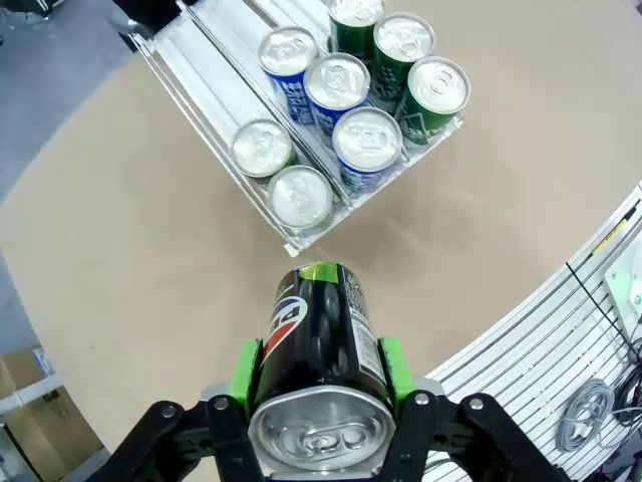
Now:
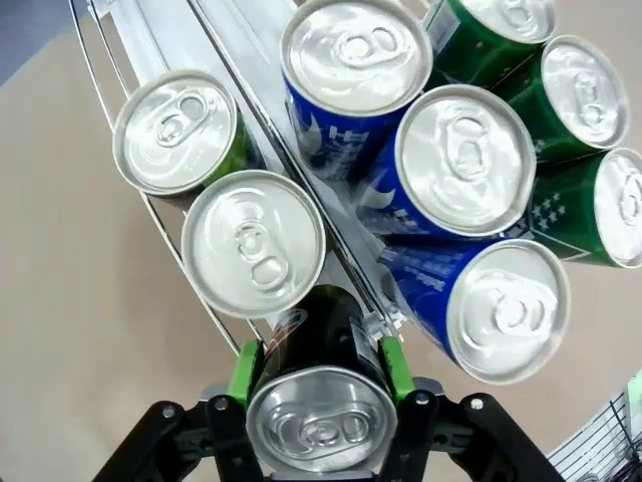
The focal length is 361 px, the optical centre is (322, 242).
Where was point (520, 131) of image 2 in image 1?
[361, 65]
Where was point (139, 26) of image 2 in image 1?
[181, 58]
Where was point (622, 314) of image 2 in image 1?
[551, 196]
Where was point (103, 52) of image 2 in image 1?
[159, 77]
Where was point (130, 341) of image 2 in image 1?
[195, 248]
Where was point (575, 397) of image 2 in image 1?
[524, 264]
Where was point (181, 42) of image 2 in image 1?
[209, 65]
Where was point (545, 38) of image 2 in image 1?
[377, 20]
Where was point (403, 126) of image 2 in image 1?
[307, 74]
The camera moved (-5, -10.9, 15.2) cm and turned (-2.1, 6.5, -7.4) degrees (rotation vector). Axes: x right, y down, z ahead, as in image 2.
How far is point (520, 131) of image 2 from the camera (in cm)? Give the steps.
In image 1: (361, 65)
Lens distortion: too large to triangulate
Depth by eye ~ 11.1 cm
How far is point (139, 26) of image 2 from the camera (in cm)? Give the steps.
In image 1: (181, 58)
Lens distortion: too large to triangulate
Depth by eye ~ 23.9 cm
